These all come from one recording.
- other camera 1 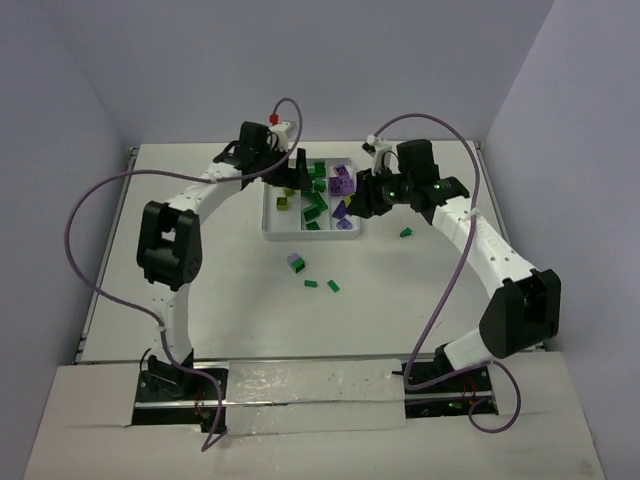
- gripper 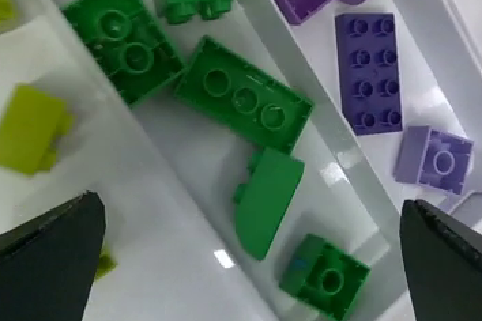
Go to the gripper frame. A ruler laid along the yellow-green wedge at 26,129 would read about 31mm.
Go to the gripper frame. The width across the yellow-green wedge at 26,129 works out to 21mm.
